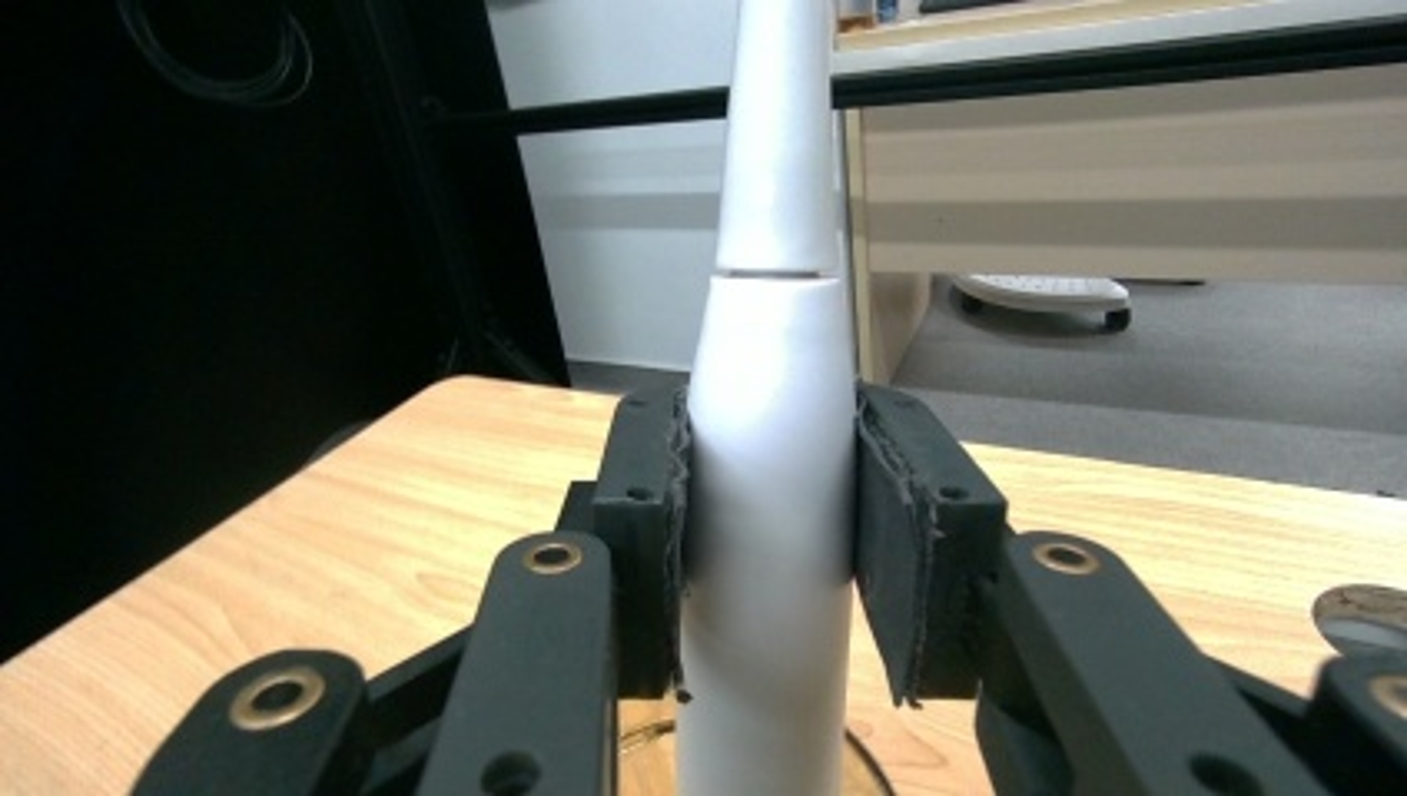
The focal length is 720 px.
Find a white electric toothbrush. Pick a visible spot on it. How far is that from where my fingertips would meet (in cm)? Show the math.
Where the fingertips would meet: at (759, 439), depth ≈ 11.2 cm
White electric toothbrush: at (771, 432), depth ≈ 9.1 cm
Ahead = object depth - fingertip depth = 9.1 - 11.2 = -2.1 cm
Right of the fingertips ≈ 0.0 cm
Down from the fingertips ≈ -0.2 cm
Distance = √(ahead² + right² + down²) = √((-2.1)² + 0.0² + (-0.2)²) = 2.1 cm
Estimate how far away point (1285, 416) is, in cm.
125.2
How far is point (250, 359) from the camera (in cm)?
122.2
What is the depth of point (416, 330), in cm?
150.3
